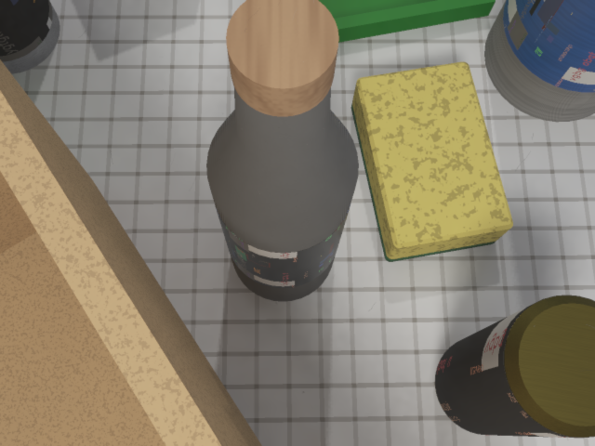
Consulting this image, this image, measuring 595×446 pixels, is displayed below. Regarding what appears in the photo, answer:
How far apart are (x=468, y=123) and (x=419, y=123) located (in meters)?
0.027

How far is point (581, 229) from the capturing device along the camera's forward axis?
0.414 metres

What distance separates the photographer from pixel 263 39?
0.607 feet

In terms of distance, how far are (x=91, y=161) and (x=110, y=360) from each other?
0.121 meters

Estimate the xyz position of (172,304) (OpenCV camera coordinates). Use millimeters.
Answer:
(-71, 46, 397)

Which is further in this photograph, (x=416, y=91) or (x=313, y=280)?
(x=416, y=91)

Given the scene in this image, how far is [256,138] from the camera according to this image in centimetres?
21.8

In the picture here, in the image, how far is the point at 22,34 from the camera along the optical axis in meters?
0.407

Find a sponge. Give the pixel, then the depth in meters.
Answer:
(429, 162), 0.386 meters

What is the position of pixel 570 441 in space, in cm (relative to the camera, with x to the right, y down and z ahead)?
(14.9, 11.9, 37.9)

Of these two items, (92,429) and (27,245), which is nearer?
(92,429)

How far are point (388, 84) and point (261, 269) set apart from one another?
0.143 m

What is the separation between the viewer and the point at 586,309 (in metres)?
0.264

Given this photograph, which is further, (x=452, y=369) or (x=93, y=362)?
(x=93, y=362)

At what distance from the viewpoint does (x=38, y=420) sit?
37.4 cm

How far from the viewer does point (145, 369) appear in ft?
0.560

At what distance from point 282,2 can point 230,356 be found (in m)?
0.244

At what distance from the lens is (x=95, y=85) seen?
43.4cm
